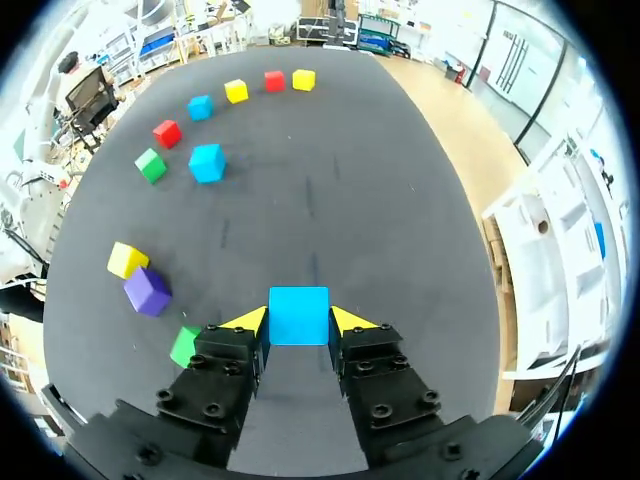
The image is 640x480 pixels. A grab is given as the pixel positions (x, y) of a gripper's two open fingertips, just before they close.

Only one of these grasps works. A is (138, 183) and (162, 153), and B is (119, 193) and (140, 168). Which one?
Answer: A

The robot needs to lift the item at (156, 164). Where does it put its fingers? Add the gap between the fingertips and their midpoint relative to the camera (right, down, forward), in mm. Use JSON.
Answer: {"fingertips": [[141, 182], [165, 157]], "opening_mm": 48, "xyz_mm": [-205, -85, 219]}

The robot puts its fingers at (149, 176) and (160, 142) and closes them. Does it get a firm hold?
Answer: No

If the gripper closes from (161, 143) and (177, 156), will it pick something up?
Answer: No

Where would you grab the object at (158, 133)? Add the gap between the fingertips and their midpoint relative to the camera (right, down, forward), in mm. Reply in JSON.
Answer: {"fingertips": [[159, 150], [184, 128]], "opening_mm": 53, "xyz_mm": [-200, -140, 245]}

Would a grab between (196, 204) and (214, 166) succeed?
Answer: No

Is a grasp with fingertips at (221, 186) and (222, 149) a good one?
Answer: Yes

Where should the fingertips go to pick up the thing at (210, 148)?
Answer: [[182, 178], [239, 166]]

